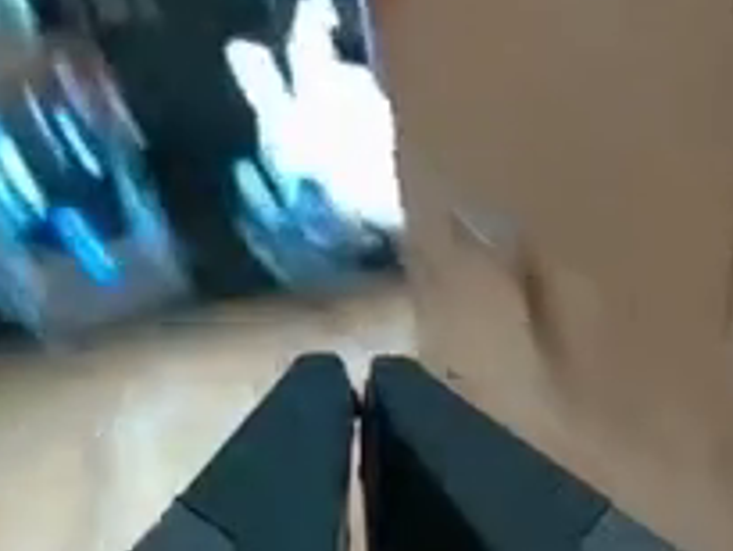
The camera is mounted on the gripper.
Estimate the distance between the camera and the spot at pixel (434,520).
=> roughly 7.8 centimeters
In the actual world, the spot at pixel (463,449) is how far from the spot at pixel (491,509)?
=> roughly 1.0 centimeters
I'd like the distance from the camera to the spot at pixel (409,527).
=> roughly 8.4 centimeters
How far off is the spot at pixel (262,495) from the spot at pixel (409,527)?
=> roughly 1.3 centimeters
